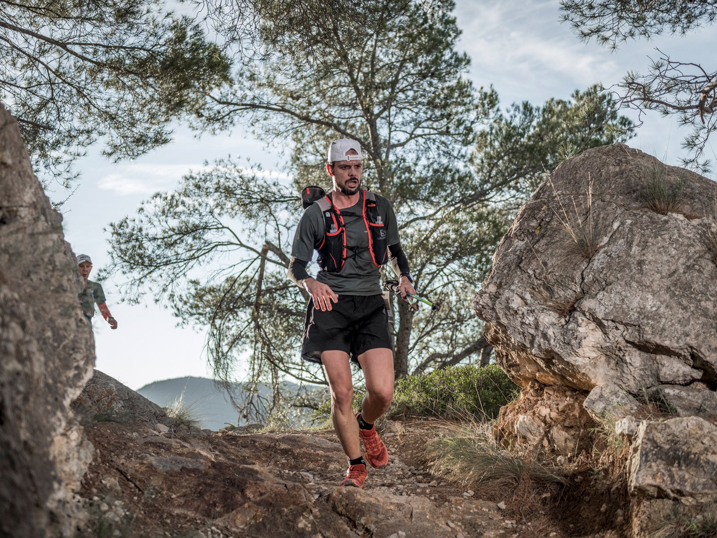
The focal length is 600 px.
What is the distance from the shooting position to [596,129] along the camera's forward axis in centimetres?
1008

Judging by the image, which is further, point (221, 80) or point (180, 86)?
point (221, 80)

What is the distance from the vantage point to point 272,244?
37.5 feet

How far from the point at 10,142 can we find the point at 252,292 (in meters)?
8.37

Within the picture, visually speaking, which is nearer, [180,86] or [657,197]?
[657,197]

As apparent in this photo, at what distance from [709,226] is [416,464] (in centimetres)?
318

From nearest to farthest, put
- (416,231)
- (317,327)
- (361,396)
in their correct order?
(317,327) → (361,396) → (416,231)

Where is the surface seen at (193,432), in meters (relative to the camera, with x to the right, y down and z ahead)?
(-1.73, 1.71, 6.31)

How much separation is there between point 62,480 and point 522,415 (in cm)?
363

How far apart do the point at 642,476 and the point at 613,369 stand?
97cm

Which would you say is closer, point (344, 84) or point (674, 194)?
point (674, 194)

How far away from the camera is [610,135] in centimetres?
1105

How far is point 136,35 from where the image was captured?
6934 mm

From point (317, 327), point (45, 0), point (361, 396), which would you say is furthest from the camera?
point (361, 396)

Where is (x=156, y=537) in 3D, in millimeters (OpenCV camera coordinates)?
(-1015, 1351, 3023)

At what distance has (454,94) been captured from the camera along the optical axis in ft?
36.6

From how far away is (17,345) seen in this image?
2.29m

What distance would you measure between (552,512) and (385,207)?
97.0 inches

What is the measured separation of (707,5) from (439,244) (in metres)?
5.40

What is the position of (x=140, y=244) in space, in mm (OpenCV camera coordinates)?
(-3889, -435, 10697)

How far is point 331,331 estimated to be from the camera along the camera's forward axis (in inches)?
167

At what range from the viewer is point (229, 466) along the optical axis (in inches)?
158

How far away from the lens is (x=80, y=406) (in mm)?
4177
